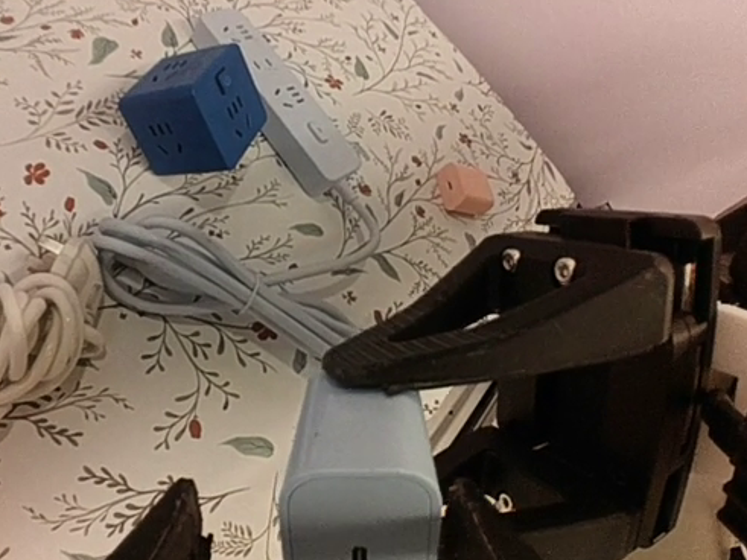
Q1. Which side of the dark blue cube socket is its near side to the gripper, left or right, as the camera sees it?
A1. right

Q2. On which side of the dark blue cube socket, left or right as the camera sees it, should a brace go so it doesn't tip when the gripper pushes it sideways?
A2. left

